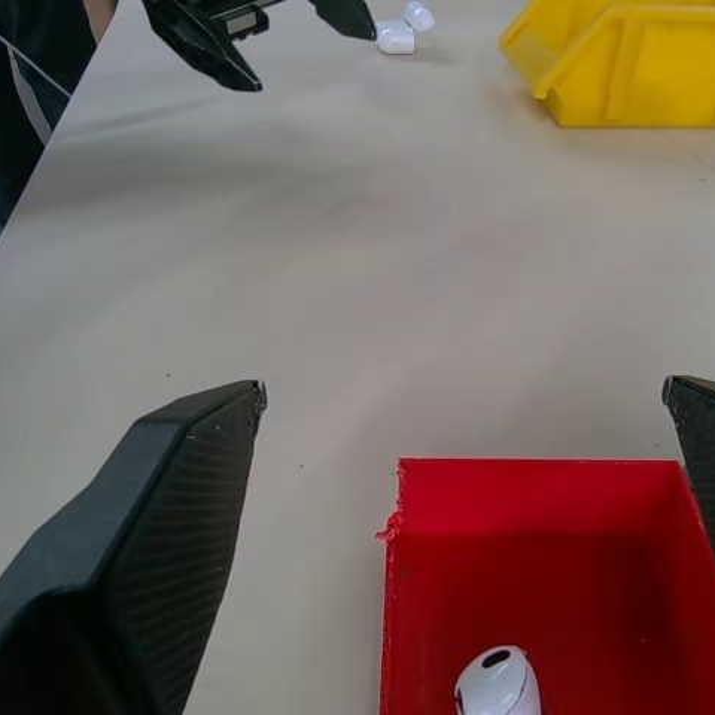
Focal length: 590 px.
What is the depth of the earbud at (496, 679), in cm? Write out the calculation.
Actual size ≈ 1.8 cm
Opposite edges: (458, 679), (536, 679)
Size in the image = 536 - 458 = 78 px
Distance = focal length * actual size / size in the image = 590 * 1.8 / 78 = 13.6 cm
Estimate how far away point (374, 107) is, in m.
0.420
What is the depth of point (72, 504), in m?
0.062
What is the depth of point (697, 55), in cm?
38.6
